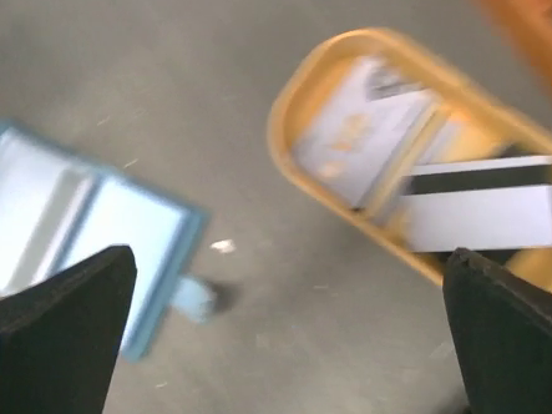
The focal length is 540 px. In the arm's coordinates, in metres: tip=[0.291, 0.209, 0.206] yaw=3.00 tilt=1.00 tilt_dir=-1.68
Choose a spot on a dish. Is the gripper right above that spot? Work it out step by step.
Dish: at (290, 116)
Going straight down, the gripper lands at: (304, 258)
Gap right in the image ≈ -0.007 m
Gap up in the image ≈ 0.087 m
Image right, in the arm's axes = (cos(yaw), sin(yaw)) = (cos(3.00), sin(3.00)) = (-0.990, 0.141)
Image up, in the arm's axes = (-sin(yaw), cos(yaw)) = (-0.141, -0.990)
Move = gap right · image right + gap up · image up = -0.007 · (-0.990, 0.141) + 0.087 · (-0.141, -0.990) = (-0.005, -0.087) m
Goal = tip + move = (0.291, 0.209) + (-0.005, -0.087) = (0.286, 0.122) m
Distance to move = √((-0.005)² + (-0.087)²) = 0.087 m
Lined up (within 0.02 m)? 0.087 ≥ 0.02, so no
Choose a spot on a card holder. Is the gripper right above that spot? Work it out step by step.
Card holder: at (66, 227)
Going straight down, the gripper lands at: (304, 258)
Gap right in the image ≈ -0.149 m
Gap up in the image ≈ 0.019 m
Image right, in the arm's axes = (cos(yaw), sin(yaw)) = (cos(3.00), sin(3.00)) = (-0.990, 0.141)
Image up, in the arm's axes = (-sin(yaw), cos(yaw)) = (-0.141, -0.990)
Move = gap right · image right + gap up · image up = -0.149 · (-0.990, 0.141) + 0.019 · (-0.141, -0.990) = (0.145, -0.040) m
Goal = tip + move = (0.291, 0.209) + (0.145, -0.040) = (0.436, 0.169) m
Distance to move = √(0.145² + (-0.040)²) = 0.150 m
Lined up (within 0.02 m)? 0.150 ≥ 0.02, so no
